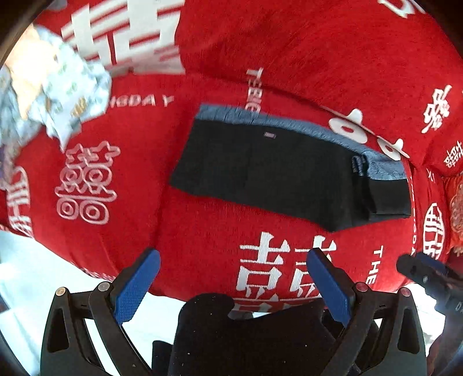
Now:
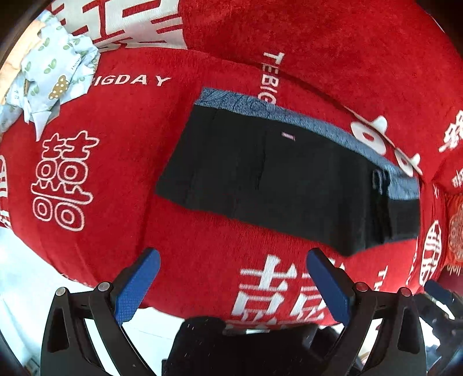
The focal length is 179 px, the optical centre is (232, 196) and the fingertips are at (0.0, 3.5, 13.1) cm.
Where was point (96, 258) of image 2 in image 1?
[118, 246]
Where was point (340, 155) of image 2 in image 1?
[319, 146]
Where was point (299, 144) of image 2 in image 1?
[280, 141]
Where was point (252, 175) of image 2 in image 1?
[243, 169]
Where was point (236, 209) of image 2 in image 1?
[234, 195]
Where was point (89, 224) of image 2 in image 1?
[113, 217]
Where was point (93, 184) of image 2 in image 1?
[116, 184]
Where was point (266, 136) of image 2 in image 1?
[252, 137]
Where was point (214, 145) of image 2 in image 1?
[212, 147]
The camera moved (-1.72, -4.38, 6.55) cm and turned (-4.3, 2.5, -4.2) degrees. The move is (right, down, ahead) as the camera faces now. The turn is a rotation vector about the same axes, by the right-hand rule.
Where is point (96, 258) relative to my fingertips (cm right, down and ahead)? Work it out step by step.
In image 1: (118, 246)
Lens distortion: too large to triangulate
Depth by eye ≈ 22.2 cm
Right of the camera ≈ -22.8 cm
Down from the camera ≈ 10.3 cm
From the fingertips = (right, down, depth) − fingertips = (-22.8, 10.3, 22.2) − (0.0, 3.5, 13.1) = (-22.8, 6.8, 9.1) cm
Between the fingers? no
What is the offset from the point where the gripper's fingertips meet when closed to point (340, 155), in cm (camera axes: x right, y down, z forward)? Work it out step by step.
In image 1: (319, 146)
Lens distortion: too large to triangulate
Depth by eye ≈ 26.1 cm
Right of the camera ≈ 18.5 cm
Down from the camera ≈ -7.1 cm
From the fingertips = (right, down, depth) − fingertips = (18.5, -7.1, 26.1) − (0.0, 3.5, 13.1) = (18.5, -10.6, 13.0) cm
Between the fingers? no
